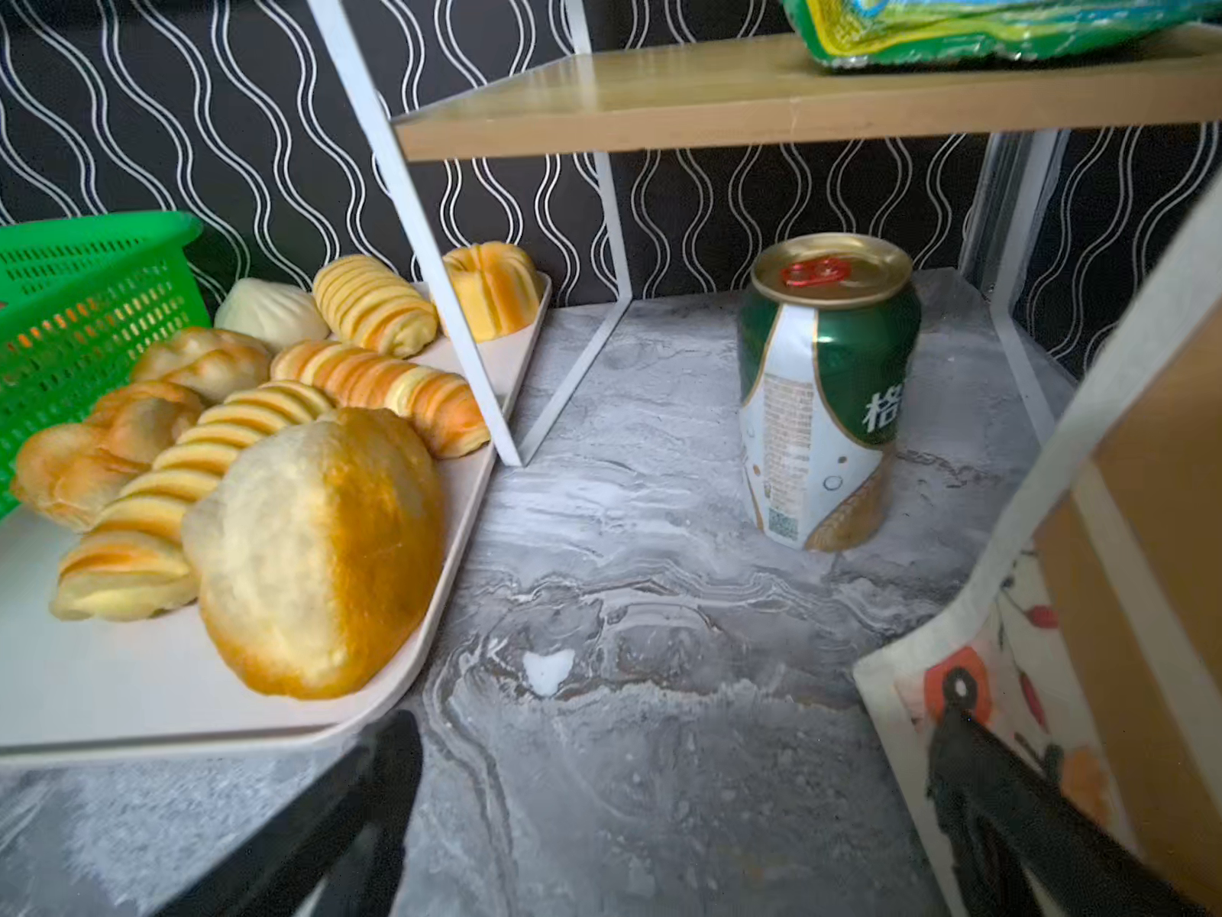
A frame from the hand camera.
Can you estimate how wide the green-and-white can at [828, 388] actually is?
a. 59 millimeters
b. 127 millimeters
c. 272 millimeters
Answer: a
From where this photo was taken, how far away is the green-and-white can at [828, 388]?
a. 90 millimeters
b. 46 millimeters
c. 24 millimeters
d. 173 millimeters
Answer: d
